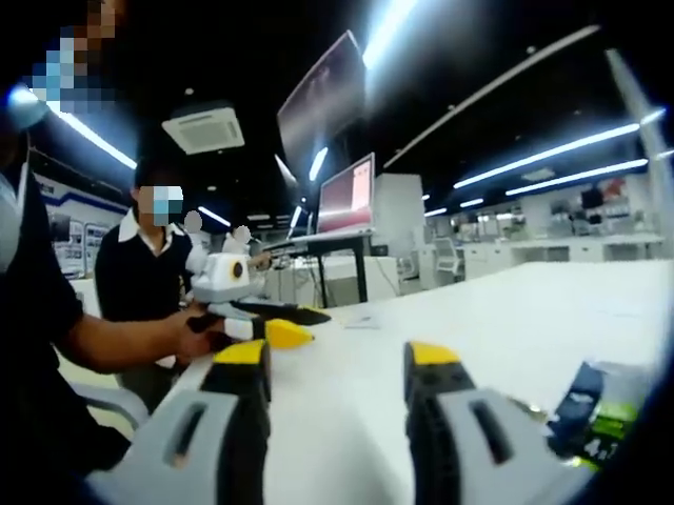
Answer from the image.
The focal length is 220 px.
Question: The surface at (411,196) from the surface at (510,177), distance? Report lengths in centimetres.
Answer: 259.1

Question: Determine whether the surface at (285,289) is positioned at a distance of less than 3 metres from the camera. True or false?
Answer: true

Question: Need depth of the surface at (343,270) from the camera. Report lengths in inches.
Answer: 79.0

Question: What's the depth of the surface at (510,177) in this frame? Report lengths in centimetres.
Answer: 379.1

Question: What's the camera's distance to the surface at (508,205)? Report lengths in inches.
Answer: 156.9

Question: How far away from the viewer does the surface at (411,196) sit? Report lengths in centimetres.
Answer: 468.4

